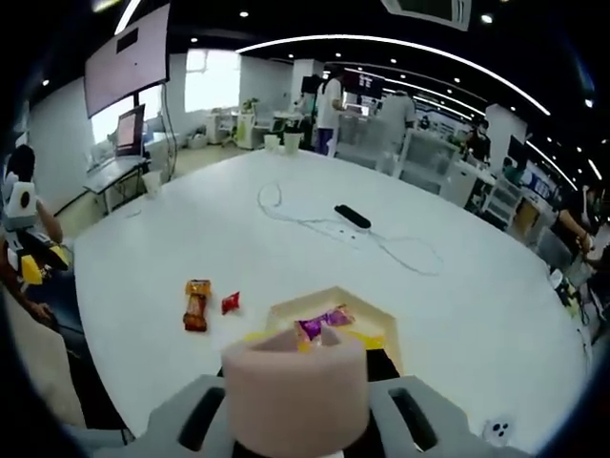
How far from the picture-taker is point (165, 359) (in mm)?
200

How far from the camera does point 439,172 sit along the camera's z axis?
135.1 centimetres

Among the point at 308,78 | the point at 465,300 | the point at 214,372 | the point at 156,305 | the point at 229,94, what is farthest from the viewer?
the point at 229,94

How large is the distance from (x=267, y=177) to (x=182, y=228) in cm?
37.7

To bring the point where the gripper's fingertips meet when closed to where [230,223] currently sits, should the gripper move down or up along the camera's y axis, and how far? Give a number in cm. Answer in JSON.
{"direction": "up", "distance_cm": 8.5}

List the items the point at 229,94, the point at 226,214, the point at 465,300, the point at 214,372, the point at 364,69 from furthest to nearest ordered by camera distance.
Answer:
1. the point at 364,69
2. the point at 229,94
3. the point at 226,214
4. the point at 465,300
5. the point at 214,372

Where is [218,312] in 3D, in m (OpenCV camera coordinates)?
(-0.145, 0.125, 0.287)

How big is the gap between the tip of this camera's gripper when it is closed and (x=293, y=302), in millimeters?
172

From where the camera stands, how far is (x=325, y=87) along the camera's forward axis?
1.78 m

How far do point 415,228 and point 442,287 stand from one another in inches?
8.96

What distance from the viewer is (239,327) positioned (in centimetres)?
27.3

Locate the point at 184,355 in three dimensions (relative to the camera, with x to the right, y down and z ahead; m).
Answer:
(-0.182, 0.176, 0.216)

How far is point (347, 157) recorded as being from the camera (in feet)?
5.46

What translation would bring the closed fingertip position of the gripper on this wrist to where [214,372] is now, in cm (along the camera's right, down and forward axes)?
(-14.0, 13.3, 8.1)

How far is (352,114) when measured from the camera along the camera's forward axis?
4.768 feet

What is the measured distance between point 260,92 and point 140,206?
18.297 ft

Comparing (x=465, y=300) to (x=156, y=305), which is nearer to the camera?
(x=156, y=305)

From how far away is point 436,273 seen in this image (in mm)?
401

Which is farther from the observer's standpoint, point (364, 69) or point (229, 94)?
point (364, 69)

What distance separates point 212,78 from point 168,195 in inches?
190.12

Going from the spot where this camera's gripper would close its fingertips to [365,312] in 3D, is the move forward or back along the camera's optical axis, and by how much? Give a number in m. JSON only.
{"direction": "forward", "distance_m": 0.167}

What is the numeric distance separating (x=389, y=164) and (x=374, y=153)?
17.0cm

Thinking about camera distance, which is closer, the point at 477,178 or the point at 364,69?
the point at 477,178

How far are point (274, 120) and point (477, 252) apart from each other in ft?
11.63

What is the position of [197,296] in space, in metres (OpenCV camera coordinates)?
(-0.174, 0.095, 0.272)

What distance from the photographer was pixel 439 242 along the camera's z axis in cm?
50.0

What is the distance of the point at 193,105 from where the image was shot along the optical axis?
332.4 centimetres
